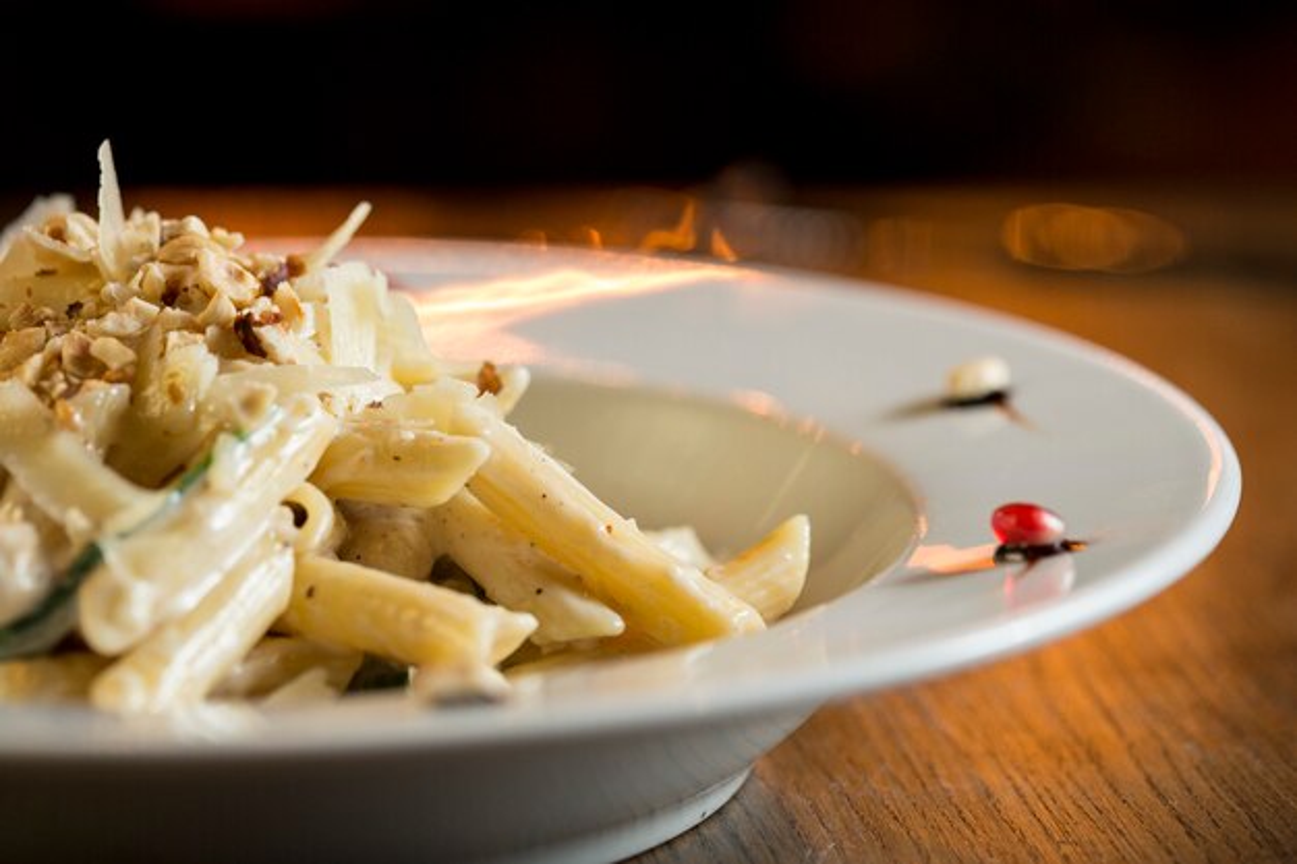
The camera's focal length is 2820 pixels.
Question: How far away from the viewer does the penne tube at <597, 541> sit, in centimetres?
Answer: 37.9 centimetres.

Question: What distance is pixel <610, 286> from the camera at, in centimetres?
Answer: Approximately 53.9 centimetres.

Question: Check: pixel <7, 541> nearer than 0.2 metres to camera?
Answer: No

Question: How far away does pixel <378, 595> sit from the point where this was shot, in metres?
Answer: 0.357 metres.

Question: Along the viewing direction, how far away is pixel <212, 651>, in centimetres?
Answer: 34.3 centimetres, roughly.

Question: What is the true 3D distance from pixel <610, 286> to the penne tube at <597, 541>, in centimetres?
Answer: Close to 16.5 centimetres.

